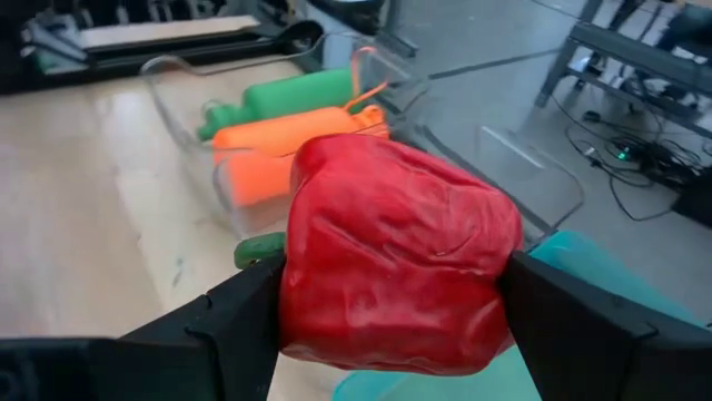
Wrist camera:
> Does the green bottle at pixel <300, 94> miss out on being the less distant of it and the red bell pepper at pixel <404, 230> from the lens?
Yes.
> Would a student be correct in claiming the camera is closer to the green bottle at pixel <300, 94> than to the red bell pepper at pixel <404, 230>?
No.
